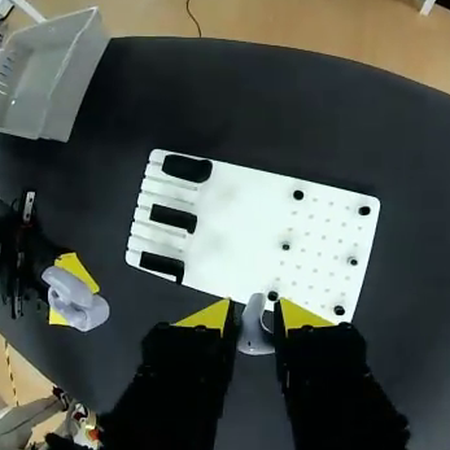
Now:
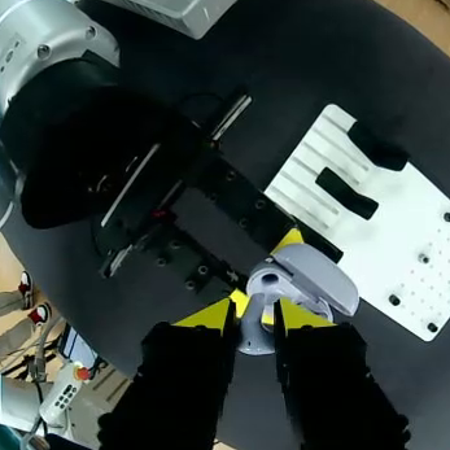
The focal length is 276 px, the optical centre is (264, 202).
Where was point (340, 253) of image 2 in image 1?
[182, 268]
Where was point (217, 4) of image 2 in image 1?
[66, 110]
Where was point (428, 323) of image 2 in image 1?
[333, 307]
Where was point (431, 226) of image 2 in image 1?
[282, 212]
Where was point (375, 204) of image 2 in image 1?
[195, 217]
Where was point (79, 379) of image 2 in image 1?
[93, 439]
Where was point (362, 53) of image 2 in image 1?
[175, 91]
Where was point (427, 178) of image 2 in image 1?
[258, 169]
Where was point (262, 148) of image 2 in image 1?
[122, 206]
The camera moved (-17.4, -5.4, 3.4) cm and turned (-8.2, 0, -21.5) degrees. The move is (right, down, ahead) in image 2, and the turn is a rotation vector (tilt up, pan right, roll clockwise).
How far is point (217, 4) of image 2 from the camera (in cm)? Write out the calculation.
In image 1: (66, 110)
Lens distortion: too large to triangulate
Depth ≈ 26.9 cm
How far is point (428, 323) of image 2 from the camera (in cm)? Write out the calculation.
In image 1: (333, 307)
Lens distortion: too large to triangulate
Depth ≈ 28.3 cm
